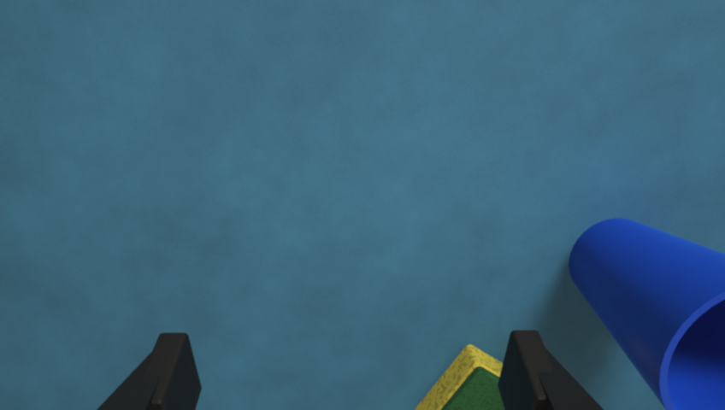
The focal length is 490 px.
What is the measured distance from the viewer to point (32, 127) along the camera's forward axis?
25.3 centimetres

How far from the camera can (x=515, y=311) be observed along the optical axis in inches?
11.56

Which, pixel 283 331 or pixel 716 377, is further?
pixel 283 331

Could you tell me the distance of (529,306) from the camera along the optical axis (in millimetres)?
293

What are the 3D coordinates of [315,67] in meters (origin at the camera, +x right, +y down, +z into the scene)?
(-0.024, -0.070, 0.249)

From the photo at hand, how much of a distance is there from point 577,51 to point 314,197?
157 millimetres

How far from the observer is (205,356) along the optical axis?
295 mm

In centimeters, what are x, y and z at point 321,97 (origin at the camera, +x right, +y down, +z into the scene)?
(-2.1, -5.5, 25.4)

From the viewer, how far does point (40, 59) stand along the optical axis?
24.4cm

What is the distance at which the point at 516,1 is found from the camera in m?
0.24

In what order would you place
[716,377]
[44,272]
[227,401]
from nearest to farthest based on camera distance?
1. [716,377]
2. [44,272]
3. [227,401]

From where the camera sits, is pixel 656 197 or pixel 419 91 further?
pixel 656 197

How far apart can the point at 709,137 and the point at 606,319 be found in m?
0.12

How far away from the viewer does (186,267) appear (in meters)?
0.28

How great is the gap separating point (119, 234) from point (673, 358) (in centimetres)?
29.2

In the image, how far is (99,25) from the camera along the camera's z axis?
0.24 m

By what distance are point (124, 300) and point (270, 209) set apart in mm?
101
